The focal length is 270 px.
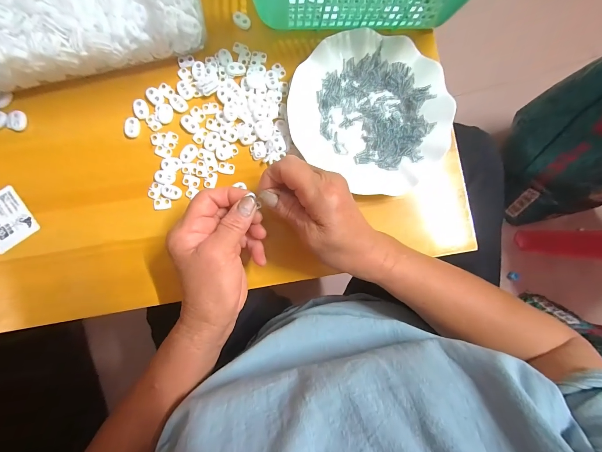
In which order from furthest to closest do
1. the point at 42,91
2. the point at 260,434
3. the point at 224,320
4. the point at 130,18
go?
the point at 42,91, the point at 130,18, the point at 224,320, the point at 260,434

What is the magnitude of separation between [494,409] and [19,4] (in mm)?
530

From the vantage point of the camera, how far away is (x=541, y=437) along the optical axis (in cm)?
15.0

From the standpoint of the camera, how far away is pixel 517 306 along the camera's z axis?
27.0 centimetres

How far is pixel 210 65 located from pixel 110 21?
0.097 m

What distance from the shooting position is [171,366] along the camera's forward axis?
228 millimetres

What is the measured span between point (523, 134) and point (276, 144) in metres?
0.684

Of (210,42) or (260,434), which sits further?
(210,42)

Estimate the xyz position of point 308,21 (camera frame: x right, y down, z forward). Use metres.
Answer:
(0.009, -0.231, 0.307)

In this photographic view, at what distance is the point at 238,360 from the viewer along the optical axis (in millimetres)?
255

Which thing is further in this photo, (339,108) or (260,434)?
(339,108)

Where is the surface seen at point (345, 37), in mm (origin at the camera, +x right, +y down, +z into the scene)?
(51, -216, 312)

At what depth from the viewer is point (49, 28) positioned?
10.36 inches

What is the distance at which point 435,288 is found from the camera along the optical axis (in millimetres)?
254

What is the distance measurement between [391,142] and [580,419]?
27.7 cm

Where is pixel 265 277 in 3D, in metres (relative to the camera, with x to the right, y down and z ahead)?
(-0.040, 0.058, 0.308)

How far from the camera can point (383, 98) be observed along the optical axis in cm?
32.7

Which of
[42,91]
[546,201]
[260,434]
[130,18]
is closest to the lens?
[260,434]

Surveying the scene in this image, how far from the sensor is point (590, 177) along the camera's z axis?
24.99 inches

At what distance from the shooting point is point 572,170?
0.645 meters

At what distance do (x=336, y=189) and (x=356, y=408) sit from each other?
0.517ft

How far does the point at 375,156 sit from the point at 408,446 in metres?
0.265
